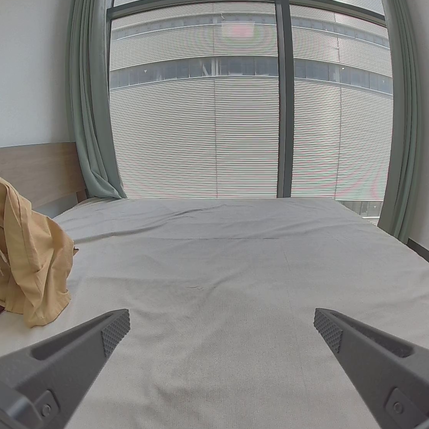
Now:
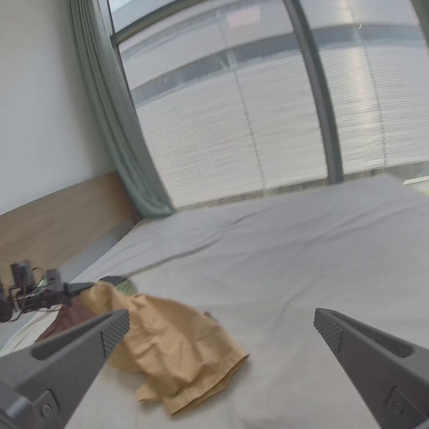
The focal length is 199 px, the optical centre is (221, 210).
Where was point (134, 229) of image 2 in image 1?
[79, 205]
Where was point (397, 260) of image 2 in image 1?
[326, 262]
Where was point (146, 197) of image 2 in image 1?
[97, 176]
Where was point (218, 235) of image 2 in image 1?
[162, 221]
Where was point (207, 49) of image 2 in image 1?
[193, 49]
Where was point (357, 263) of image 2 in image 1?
[288, 259]
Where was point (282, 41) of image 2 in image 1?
[265, 62]
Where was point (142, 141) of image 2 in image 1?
[107, 118]
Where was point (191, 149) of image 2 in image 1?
[153, 138]
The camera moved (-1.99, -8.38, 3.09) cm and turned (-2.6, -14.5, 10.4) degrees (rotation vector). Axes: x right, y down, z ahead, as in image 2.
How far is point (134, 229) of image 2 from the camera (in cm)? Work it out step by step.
Same point in image 1: (79, 205)
Lens distortion: too large to triangulate
Depth by eye ≈ 148.0 cm
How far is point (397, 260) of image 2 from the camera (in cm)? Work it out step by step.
Same point in image 1: (326, 262)
Lens distortion: too large to triangulate
Depth by eye ≈ 47.1 cm
